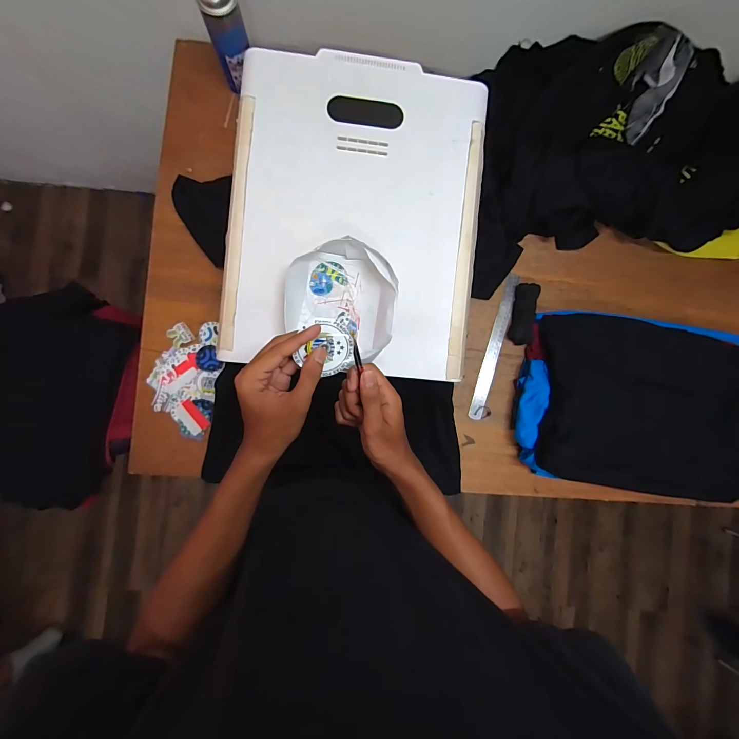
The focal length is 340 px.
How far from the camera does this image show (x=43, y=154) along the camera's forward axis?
1345 millimetres

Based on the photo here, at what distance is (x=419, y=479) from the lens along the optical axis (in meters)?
0.40

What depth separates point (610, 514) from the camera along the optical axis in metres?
1.57

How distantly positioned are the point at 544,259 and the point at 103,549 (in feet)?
6.14

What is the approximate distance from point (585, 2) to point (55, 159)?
1.81 m

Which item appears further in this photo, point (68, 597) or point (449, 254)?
point (68, 597)

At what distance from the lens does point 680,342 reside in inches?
29.41

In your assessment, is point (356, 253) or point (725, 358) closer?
point (356, 253)

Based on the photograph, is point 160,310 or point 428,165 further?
point 160,310

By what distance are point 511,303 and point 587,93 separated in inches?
15.80

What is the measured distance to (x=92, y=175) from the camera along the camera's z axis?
140.0 cm

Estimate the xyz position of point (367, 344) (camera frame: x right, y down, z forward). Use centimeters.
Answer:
(-0.4, -4.1, 54.5)

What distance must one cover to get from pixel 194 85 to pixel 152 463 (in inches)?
29.99

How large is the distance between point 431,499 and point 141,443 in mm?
575

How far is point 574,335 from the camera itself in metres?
0.72

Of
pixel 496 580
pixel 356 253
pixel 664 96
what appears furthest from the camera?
pixel 664 96

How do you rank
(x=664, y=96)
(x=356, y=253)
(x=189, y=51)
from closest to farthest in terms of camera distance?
1. (x=356, y=253)
2. (x=664, y=96)
3. (x=189, y=51)

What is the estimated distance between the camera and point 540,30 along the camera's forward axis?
66.5 cm

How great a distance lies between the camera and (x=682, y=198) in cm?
71.9

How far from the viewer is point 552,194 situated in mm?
681

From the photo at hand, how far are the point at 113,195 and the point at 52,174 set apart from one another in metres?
0.22

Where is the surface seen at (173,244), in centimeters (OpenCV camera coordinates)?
(-38.9, -24.9, 67.8)

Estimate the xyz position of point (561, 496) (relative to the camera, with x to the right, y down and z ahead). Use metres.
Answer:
(0.416, 0.275, 0.742)
